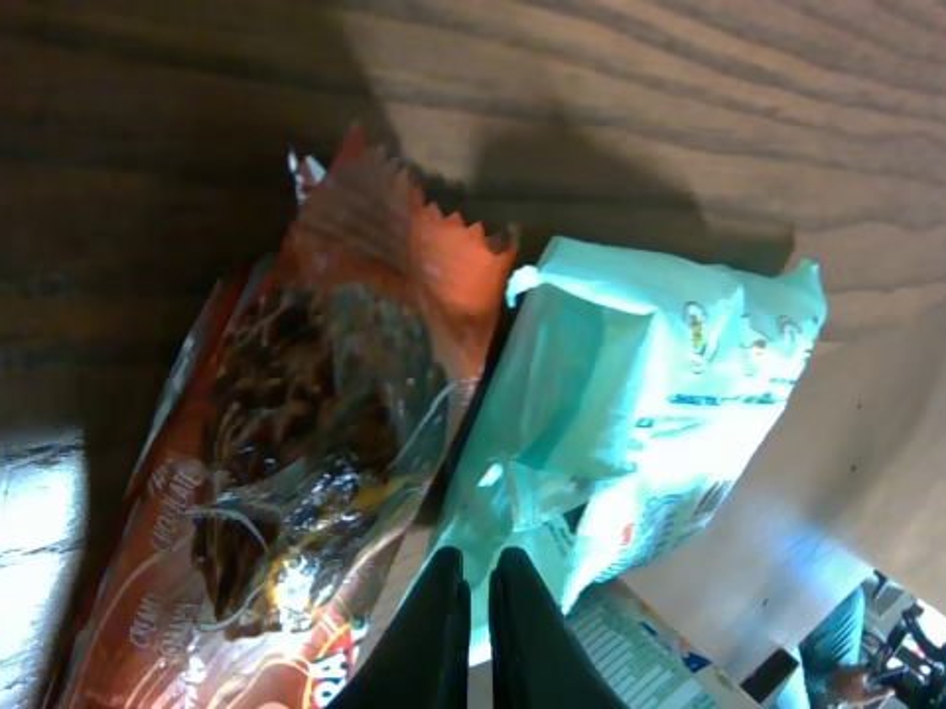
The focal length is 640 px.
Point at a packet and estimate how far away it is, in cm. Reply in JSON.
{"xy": [326, 373], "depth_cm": 7.2}
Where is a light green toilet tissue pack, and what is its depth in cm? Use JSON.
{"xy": [659, 345], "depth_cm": 10.5}
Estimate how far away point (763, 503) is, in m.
0.29
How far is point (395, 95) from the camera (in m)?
0.08
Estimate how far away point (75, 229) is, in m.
0.06
